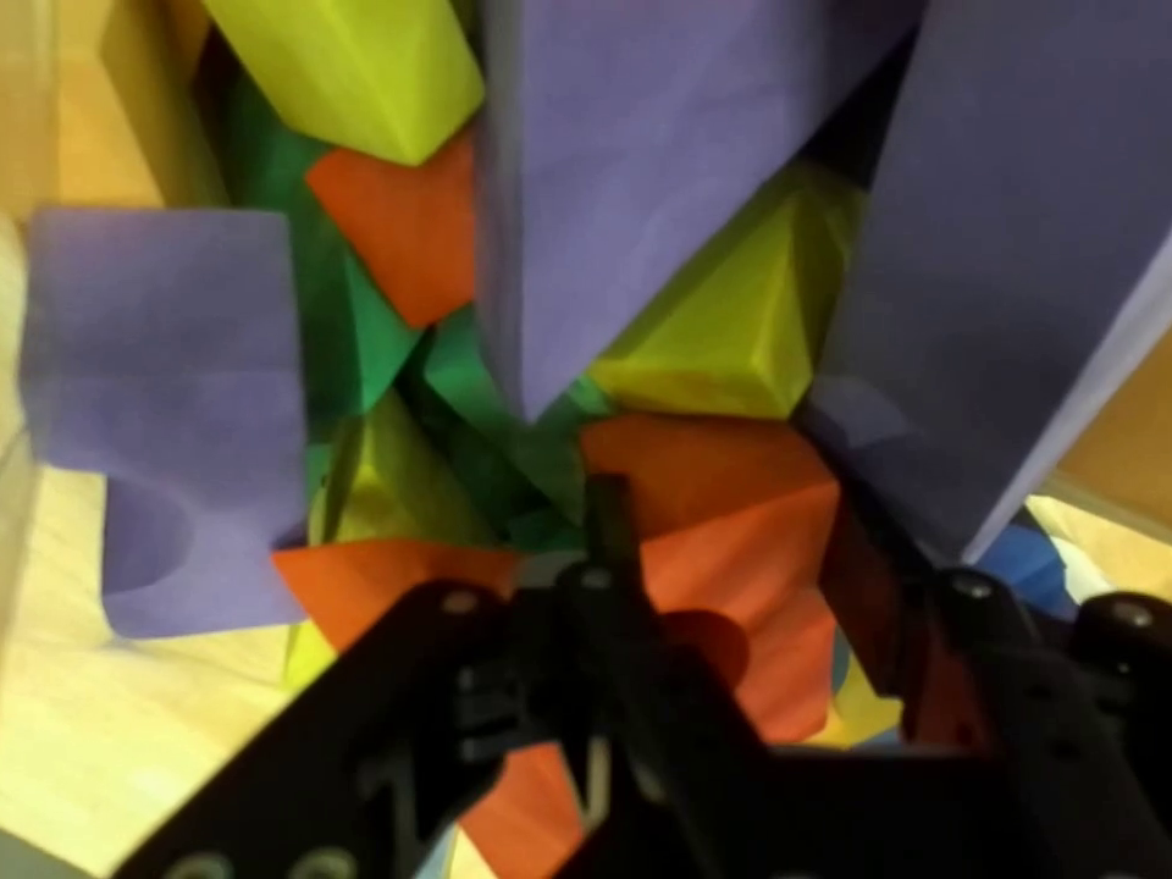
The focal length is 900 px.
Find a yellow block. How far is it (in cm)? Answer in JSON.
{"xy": [361, 68], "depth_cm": 12.9}
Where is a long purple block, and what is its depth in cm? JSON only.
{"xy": [161, 392], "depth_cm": 13.3}
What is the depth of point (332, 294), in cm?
16.5
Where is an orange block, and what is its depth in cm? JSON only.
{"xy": [401, 209], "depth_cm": 15.9}
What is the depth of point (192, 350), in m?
0.13
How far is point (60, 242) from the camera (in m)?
0.13
